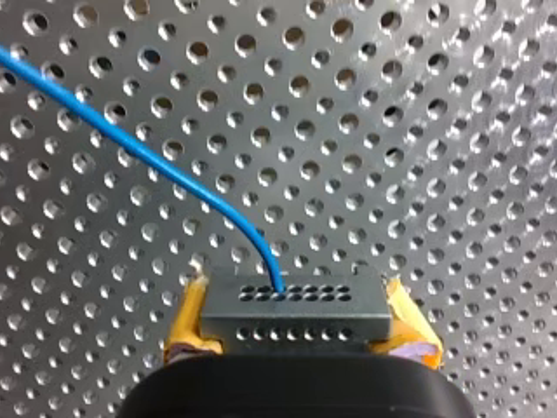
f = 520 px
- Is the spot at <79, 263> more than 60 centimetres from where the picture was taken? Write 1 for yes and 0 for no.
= 0
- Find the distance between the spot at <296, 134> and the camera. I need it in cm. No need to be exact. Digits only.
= 24
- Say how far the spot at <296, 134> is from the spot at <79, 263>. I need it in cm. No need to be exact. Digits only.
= 12
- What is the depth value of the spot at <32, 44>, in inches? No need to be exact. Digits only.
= 8
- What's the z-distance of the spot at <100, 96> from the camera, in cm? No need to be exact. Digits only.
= 22
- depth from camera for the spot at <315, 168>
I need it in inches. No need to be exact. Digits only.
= 10
